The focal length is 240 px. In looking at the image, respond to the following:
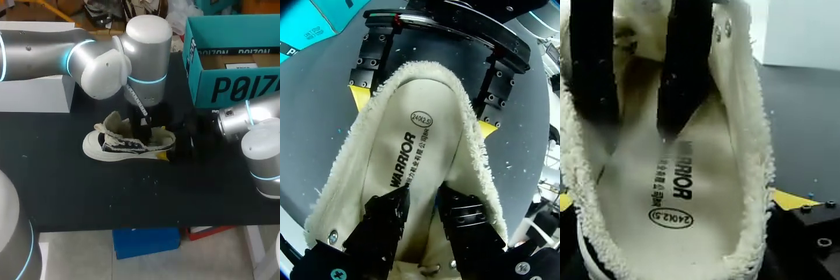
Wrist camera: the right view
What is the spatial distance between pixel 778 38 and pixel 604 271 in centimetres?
37.2

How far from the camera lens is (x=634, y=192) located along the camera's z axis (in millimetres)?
104

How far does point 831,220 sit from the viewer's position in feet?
0.233

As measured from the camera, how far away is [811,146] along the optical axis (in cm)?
18.7

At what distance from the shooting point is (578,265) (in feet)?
0.303

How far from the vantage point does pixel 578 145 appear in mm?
82

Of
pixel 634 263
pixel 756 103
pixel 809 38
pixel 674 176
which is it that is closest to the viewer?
pixel 634 263

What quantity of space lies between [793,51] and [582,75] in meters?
0.347

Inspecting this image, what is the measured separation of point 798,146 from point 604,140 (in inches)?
5.72

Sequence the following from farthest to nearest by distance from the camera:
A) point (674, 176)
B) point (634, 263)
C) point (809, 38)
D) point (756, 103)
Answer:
point (809, 38) → point (674, 176) → point (756, 103) → point (634, 263)

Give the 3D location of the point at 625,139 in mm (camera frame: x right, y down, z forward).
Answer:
(-42, 0, 133)

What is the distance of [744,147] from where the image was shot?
3.58 inches

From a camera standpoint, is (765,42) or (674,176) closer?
(674,176)

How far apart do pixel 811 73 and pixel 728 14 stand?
30.1 centimetres

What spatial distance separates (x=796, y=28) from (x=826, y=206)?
1.104 feet

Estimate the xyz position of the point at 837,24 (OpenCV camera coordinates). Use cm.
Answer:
(23.8, -18.2, 33.2)

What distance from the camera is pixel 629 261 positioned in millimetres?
69

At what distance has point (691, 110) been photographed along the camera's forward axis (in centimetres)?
13.2

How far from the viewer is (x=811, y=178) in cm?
15.5

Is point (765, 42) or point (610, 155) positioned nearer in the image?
point (610, 155)

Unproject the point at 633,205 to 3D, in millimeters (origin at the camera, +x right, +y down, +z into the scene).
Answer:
(-27, 28, 97)

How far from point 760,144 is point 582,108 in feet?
0.274

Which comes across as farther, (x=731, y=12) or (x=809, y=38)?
(x=809, y=38)
